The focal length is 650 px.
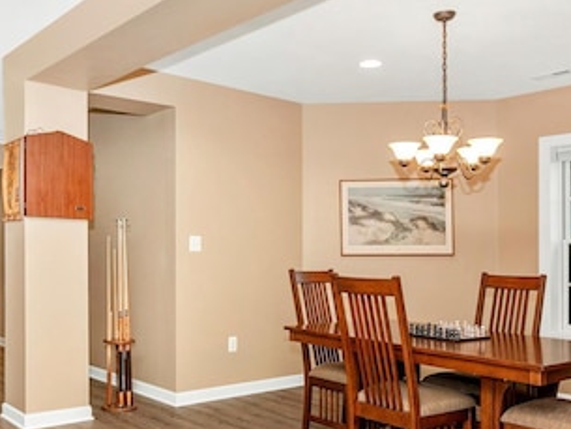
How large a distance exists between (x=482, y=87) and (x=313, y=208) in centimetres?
162

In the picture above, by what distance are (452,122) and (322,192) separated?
1188 millimetres

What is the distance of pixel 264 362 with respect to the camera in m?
5.31

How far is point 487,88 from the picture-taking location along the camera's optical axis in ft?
17.4

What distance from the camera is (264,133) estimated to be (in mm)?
5413

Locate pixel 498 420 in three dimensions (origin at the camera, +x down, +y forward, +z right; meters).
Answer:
(0.97, 3.10, 0.99)

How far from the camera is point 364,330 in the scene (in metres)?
3.25

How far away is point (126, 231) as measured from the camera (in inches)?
202

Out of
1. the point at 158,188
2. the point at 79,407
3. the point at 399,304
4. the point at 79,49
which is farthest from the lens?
the point at 158,188

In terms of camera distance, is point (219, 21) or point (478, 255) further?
point (478, 255)

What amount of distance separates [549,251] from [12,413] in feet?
13.8

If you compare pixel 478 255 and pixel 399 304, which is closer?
pixel 399 304

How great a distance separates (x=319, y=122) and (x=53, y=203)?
250 cm

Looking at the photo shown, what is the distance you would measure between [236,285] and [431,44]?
228cm

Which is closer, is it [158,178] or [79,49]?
[79,49]

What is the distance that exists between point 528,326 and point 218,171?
2473 mm

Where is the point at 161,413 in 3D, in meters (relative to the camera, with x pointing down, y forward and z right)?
(1.42, 4.50, -0.89)

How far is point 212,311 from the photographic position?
499cm

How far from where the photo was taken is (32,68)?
13.1 feet

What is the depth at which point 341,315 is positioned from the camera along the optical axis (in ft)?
10.8

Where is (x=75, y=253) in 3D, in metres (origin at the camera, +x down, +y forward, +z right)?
(0.27, 4.27, -1.42)

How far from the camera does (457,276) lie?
564 centimetres

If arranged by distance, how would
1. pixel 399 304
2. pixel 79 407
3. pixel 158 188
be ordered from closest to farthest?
pixel 399 304
pixel 79 407
pixel 158 188
